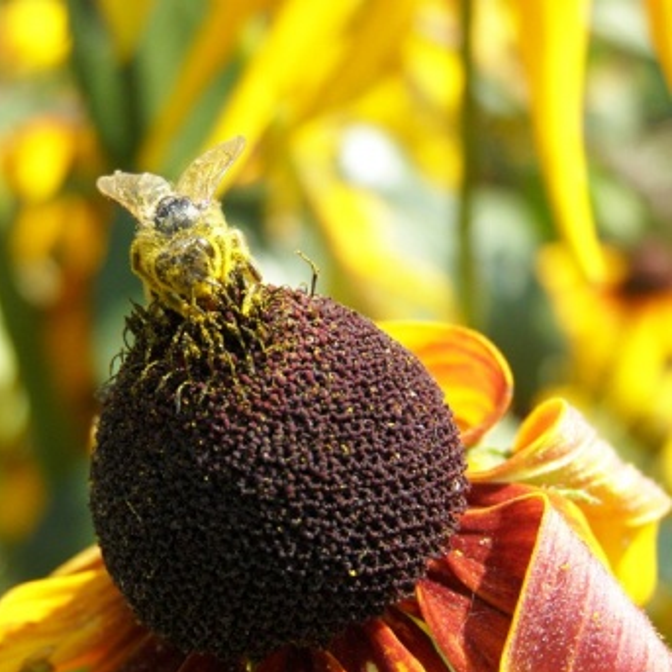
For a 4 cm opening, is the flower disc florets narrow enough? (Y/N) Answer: Y
